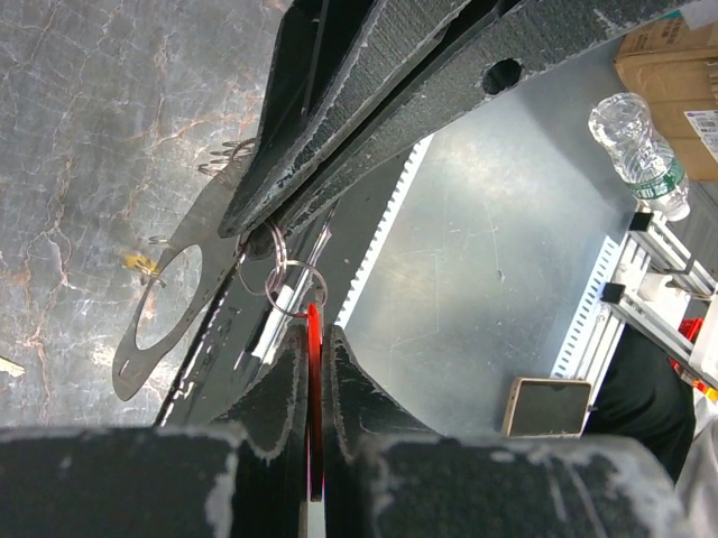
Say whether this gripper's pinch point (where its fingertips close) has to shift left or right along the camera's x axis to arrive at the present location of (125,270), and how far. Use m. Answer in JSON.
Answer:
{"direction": "left", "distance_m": 0.167}

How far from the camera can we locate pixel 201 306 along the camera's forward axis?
0.40 metres

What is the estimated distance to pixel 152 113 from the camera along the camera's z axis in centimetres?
35.7

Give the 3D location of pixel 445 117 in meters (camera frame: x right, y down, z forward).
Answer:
(0.021, -0.037, 0.120)

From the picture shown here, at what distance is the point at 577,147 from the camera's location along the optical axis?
63.6cm

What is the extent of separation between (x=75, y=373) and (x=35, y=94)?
7.98 inches

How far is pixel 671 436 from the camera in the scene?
34.75 inches

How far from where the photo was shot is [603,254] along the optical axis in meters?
0.70

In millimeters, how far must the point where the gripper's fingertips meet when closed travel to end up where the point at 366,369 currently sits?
359

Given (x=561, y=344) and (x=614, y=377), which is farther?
(x=614, y=377)

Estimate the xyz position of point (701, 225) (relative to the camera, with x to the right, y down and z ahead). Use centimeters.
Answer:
(163.1, -20.6, 243.0)

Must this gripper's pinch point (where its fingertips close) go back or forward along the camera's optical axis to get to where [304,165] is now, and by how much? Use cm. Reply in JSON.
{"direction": "back", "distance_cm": 2.7}

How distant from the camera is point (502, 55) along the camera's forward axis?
11.1 centimetres

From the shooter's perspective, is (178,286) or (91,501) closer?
(91,501)

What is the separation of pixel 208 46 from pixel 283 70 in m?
0.27

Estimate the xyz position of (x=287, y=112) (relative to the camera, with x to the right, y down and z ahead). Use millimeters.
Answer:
(-21, -45, 139)

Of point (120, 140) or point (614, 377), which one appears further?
point (614, 377)

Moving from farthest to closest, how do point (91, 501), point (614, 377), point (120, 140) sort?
point (614, 377) → point (120, 140) → point (91, 501)

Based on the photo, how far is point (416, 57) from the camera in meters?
0.11

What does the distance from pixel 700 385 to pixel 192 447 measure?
1.15 m

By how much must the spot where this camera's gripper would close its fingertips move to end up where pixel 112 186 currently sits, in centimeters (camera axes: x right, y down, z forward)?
(-17.1, -8.1, 19.9)

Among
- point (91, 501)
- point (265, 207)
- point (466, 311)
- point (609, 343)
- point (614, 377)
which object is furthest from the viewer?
point (614, 377)

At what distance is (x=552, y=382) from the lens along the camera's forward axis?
2.150ft

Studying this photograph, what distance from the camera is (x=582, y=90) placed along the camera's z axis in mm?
628

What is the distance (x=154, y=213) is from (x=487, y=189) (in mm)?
362

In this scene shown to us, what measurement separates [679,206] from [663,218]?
0.102 feet

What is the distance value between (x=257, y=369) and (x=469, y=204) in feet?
0.96
